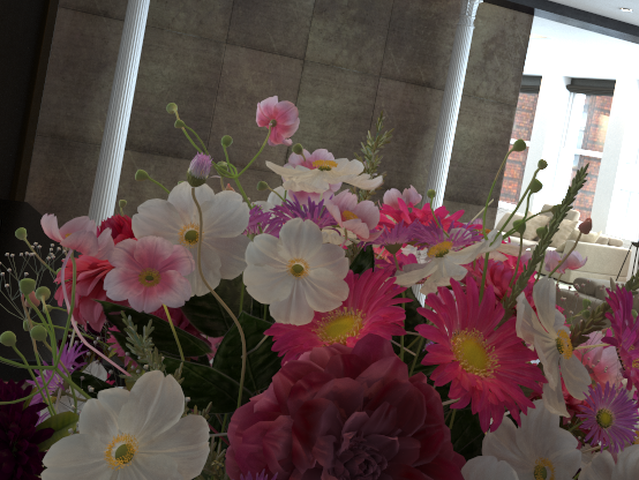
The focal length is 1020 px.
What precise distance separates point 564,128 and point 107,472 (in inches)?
657

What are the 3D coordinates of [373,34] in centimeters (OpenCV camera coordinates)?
(48, -184, 901)

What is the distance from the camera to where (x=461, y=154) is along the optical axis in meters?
9.61

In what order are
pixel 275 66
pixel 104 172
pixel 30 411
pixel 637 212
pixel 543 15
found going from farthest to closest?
pixel 637 212 > pixel 543 15 > pixel 275 66 > pixel 104 172 > pixel 30 411

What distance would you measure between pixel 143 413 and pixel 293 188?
7.3 inches

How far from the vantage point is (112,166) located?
7.96 metres

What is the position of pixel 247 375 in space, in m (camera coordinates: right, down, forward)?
(-0.04, 0.08, 0.60)

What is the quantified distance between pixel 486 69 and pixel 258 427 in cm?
941

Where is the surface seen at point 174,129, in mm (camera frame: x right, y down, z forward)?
(-1183, -906, 8431)

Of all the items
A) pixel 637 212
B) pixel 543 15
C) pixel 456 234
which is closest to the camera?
pixel 456 234

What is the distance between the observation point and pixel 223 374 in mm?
542

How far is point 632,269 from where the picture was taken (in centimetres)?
1428

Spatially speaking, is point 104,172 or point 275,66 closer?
point 104,172

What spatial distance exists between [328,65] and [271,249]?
8.51 m

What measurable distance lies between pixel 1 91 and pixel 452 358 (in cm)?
809

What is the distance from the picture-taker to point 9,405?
19.9 inches

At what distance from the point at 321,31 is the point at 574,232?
5.89 metres

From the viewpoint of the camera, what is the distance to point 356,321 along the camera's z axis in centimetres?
52

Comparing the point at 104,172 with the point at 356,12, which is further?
the point at 356,12

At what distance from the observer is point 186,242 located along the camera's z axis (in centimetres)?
58

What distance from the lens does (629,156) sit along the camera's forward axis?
1481 cm

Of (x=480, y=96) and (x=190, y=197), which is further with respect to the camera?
(x=480, y=96)

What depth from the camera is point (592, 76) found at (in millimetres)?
15547
